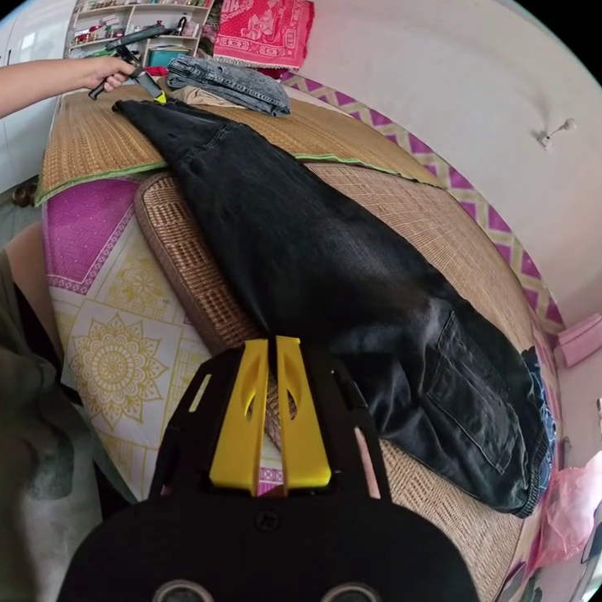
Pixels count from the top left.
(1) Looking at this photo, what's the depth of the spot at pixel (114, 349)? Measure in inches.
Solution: Roughly 6.0 inches
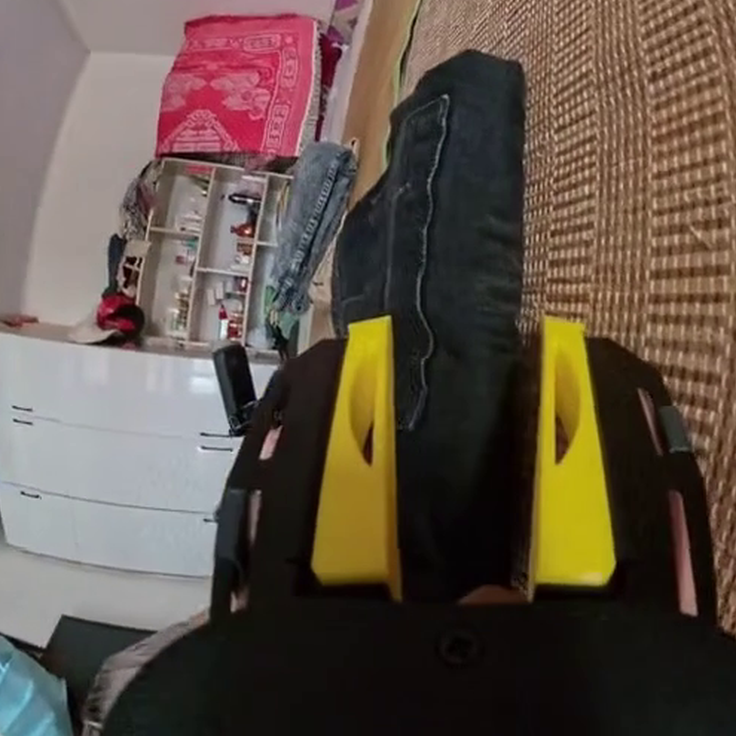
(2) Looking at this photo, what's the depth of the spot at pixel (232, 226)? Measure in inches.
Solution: Roughly 116.6 inches
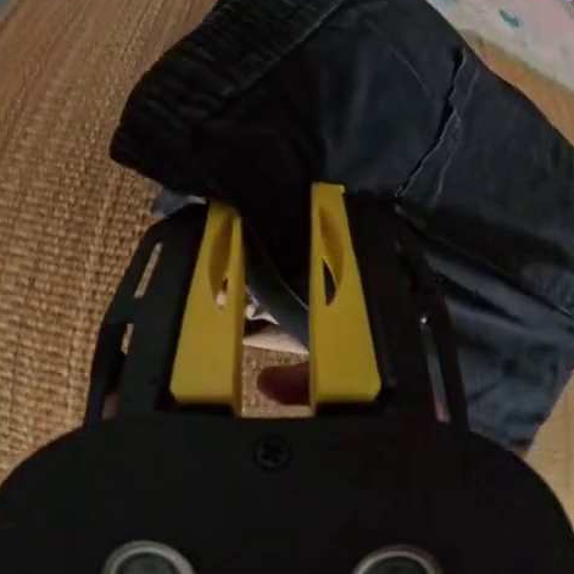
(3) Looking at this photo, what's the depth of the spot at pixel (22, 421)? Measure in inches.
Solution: Roughly 8.5 inches
